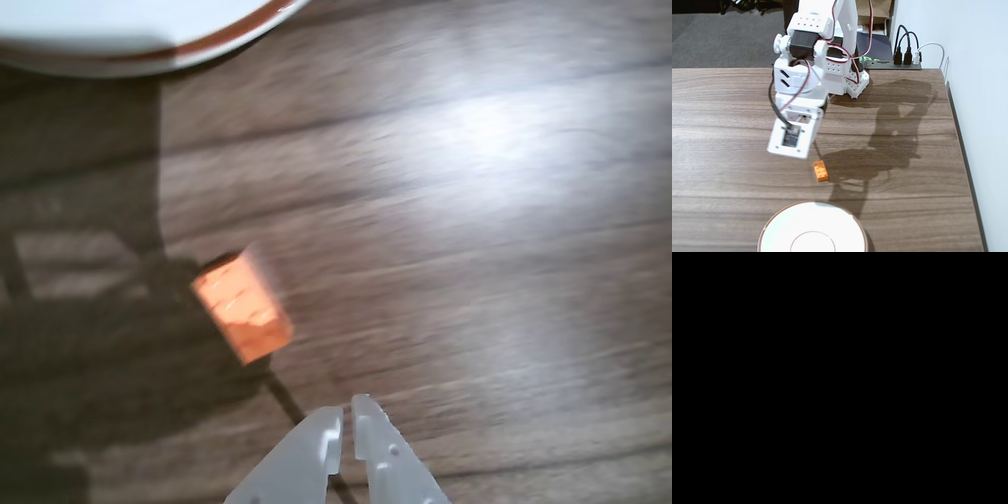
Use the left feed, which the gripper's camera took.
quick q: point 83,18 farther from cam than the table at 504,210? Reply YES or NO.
NO.

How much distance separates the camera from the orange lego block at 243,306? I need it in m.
0.120

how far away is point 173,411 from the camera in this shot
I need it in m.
0.140

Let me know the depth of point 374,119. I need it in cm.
11.6

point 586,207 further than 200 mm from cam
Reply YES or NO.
NO.

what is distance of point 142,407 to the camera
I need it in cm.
13.9

